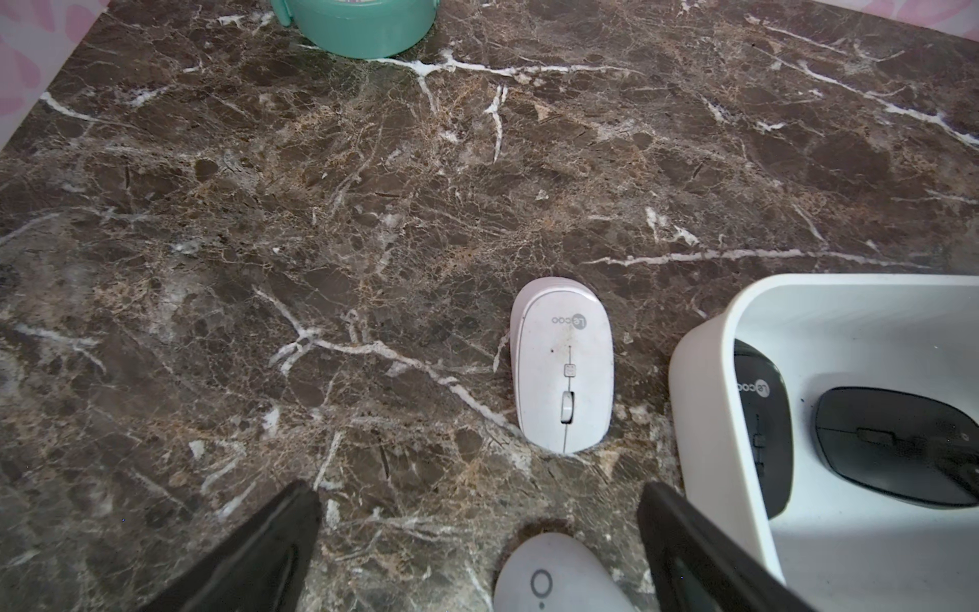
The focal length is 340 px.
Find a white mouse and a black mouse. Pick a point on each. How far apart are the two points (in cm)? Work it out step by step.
White mouse: pixel (562, 358), depth ≈ 19.0 cm
Black mouse: pixel (759, 379), depth ≈ 19.0 cm
Gap across the image ≈ 11.1 cm
Depth gap = 19.0 - 19.0 = 0.0 cm
Distance = √(gap across the image² + depth gap²) = √(11.1² + 0.0²) = 11.1 cm
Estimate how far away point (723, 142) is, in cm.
28.3
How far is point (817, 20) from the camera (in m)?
0.338
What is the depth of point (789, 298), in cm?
18.2
